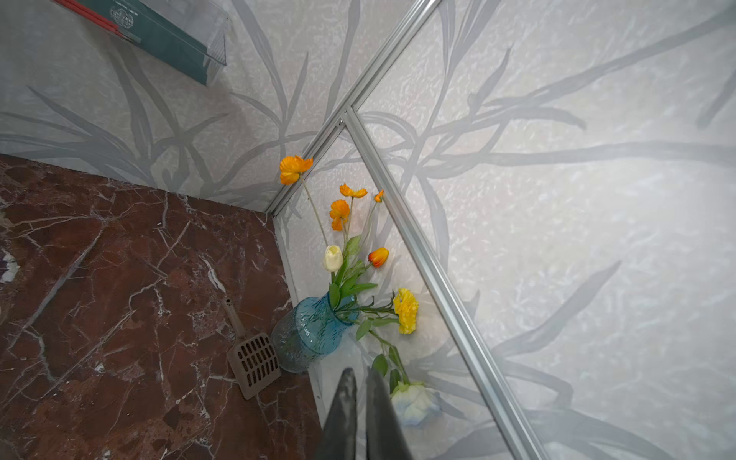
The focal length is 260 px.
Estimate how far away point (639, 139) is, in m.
0.32
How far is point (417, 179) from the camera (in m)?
0.53
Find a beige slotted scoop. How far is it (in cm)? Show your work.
Pixel: (251, 355)
Edges: (226, 298), (265, 387)
Span in pixels = sqrt((265 - 226)^2 + (387 - 298)^2) = 97 px
True span ≈ 19.2 cm
Depth = focal length * true span / span in pixels = 260 * 19.2 / 97 = 51.5 cm
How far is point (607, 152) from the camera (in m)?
0.34
